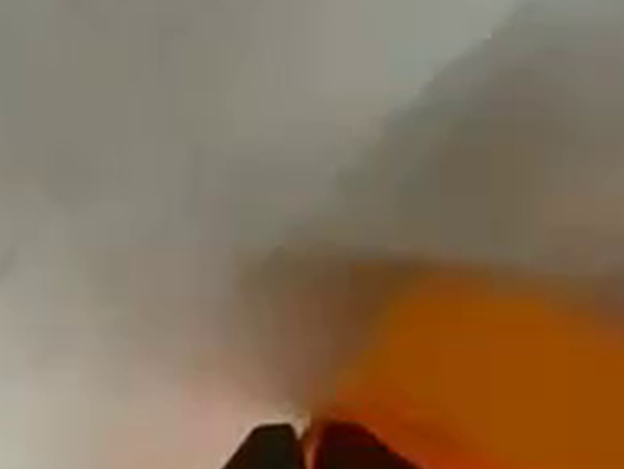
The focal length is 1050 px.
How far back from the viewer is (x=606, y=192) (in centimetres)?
11.2

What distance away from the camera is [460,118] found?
102mm

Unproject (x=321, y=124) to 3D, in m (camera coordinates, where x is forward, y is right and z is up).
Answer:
(0.100, 0.001, 0.010)

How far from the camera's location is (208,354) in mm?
121

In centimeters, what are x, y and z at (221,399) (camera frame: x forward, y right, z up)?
(12.7, -1.1, -2.0)

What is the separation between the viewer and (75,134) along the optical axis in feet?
0.316

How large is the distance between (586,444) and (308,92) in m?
0.074

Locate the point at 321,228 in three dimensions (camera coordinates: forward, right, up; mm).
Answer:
(109, 1, 1)

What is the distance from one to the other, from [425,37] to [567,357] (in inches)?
2.09

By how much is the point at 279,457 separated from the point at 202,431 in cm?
3.8

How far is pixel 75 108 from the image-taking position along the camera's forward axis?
0.309 ft

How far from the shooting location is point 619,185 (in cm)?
11.2

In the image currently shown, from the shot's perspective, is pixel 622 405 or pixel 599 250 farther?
pixel 622 405

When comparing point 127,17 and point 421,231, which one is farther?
point 421,231

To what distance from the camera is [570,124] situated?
0.105 meters

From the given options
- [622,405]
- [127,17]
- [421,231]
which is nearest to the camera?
[127,17]

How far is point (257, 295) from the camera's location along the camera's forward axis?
0.377ft

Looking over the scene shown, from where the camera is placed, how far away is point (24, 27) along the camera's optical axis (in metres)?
0.088

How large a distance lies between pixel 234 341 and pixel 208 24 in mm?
42

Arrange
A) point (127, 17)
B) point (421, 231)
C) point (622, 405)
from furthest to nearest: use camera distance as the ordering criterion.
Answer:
point (622, 405), point (421, 231), point (127, 17)

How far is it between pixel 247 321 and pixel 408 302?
18 mm
